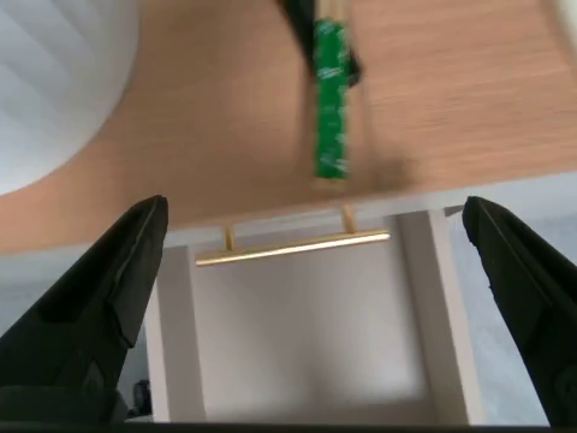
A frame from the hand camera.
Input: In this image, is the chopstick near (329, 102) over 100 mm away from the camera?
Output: yep
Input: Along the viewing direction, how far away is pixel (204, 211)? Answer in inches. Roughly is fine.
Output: Close to 7 in.
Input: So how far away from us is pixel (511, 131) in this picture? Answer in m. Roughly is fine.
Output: 0.19 m, roughly.
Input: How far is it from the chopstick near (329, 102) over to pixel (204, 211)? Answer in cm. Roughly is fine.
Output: approx 8 cm
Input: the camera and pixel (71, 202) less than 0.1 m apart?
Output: nope
